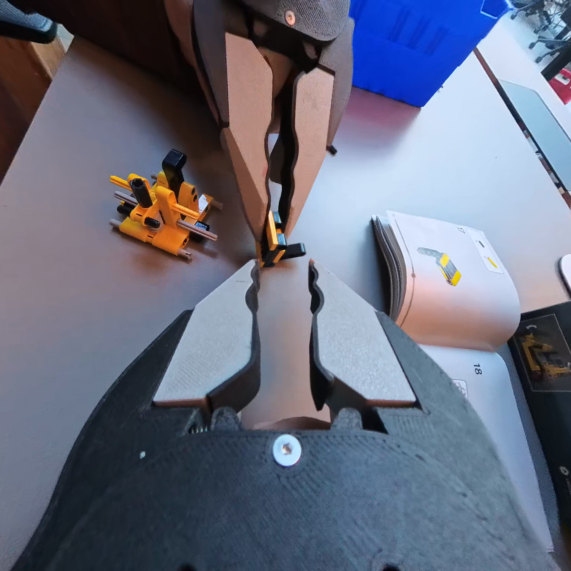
Input: Which lies at a shorter distance from the camera: pixel x=130, y=369 or pixel x=558, y=260?
Output: Pixel x=130, y=369.
Input: How far apart, point to point, are pixel x=31, y=172 and pixel x=318, y=308?
Output: 0.217m.
Input: Tell me which of pixel x=318, y=308 and pixel x=23, y=324 sits nearer to the lens.
Output: Pixel x=318, y=308.
Input: Checking: how far is pixel x=107, y=307 from pixel x=23, y=324?
Output: 0.039m.
Input: How far is pixel x=346, y=4 from me, looking through this camera?
Output: 0.133m.
Input: Compute the depth of pixel x=107, y=307 in camera coordinates.
Output: 0.144m.
Input: Depth to pixel x=31, y=172, please.
Output: 0.165m.
